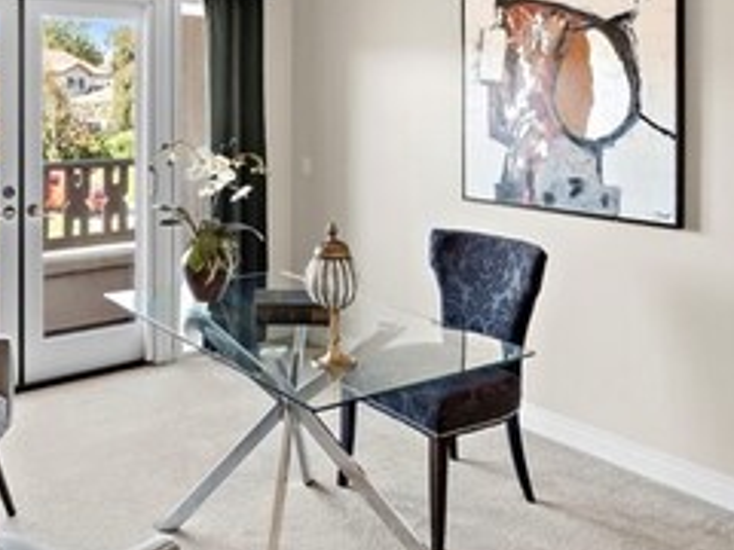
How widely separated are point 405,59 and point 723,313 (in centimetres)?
185

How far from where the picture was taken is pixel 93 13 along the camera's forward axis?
4019 millimetres

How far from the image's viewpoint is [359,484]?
9.04 feet

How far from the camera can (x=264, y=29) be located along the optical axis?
15.1 ft

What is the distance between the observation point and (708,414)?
3.33 m

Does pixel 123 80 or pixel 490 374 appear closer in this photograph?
pixel 490 374

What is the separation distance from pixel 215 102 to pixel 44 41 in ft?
3.20

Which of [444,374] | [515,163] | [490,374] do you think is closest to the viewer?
[444,374]

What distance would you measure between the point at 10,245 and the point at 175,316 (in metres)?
1.45

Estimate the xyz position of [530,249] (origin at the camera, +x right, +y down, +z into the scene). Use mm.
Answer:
(572, -118, 3196)

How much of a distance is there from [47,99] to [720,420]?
3191mm

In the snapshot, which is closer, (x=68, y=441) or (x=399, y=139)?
(x=68, y=441)

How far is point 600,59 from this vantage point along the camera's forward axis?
11.0ft

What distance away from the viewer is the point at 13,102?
3.84 m

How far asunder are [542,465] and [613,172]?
117 cm

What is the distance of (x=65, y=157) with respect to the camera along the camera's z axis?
4.11 metres

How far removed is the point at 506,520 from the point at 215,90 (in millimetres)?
2568

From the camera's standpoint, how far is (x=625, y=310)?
350cm

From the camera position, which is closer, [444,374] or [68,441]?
[444,374]

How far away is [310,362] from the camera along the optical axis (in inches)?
103

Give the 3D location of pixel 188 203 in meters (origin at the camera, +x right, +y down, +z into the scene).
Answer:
(-0.99, -0.40, 4.52)

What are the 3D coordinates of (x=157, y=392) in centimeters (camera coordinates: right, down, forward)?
(-104, 55, 416)

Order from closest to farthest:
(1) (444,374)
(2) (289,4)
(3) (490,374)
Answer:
(1) (444,374) < (3) (490,374) < (2) (289,4)
